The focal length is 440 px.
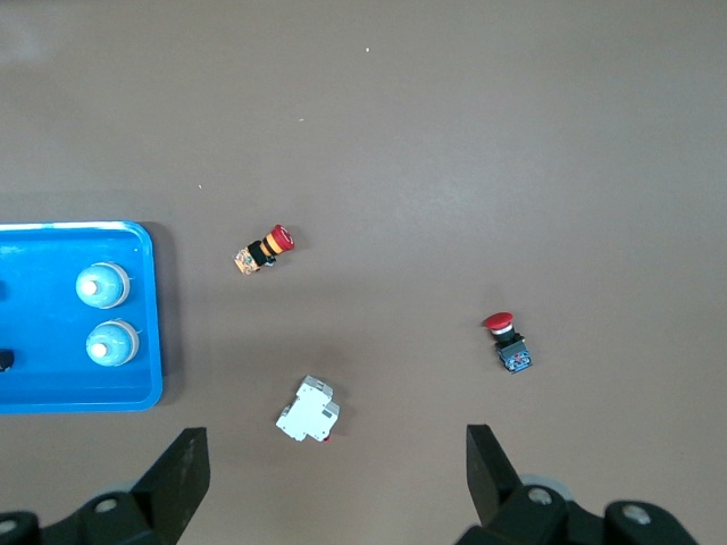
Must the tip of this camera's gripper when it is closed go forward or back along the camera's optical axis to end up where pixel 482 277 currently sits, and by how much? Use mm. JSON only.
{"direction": "forward", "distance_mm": 447}

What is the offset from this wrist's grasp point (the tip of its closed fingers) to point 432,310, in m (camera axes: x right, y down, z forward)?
(0.103, -0.009, 0.453)

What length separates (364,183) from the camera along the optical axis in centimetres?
60.2

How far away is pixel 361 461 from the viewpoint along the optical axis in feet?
2.102

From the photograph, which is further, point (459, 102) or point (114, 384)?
point (114, 384)

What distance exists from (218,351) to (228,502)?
23.2 centimetres

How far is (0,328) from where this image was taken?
0.631m

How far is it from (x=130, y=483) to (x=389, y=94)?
2.221ft

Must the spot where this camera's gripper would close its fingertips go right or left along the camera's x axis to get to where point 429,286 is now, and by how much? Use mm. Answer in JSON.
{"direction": "right", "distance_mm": 100}

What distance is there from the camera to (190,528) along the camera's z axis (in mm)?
657

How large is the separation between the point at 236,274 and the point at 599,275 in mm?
505

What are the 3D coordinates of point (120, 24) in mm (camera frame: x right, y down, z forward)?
(-331, -337, 587)

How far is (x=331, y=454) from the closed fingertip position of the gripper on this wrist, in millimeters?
520

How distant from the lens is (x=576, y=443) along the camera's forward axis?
630mm

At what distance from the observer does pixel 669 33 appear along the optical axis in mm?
574

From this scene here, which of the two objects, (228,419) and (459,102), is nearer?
(459,102)

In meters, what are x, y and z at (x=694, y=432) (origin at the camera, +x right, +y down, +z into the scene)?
(0.471, 0.226, 0.625)

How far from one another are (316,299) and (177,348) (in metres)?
0.214

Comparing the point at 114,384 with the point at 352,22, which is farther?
the point at 114,384

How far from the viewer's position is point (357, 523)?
650mm

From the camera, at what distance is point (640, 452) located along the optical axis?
24.78 inches

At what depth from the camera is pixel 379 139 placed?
1.953 feet

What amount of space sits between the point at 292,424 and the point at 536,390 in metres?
0.347

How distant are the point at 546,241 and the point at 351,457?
415mm

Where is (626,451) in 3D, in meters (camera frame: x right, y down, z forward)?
(0.377, 0.256, 0.630)
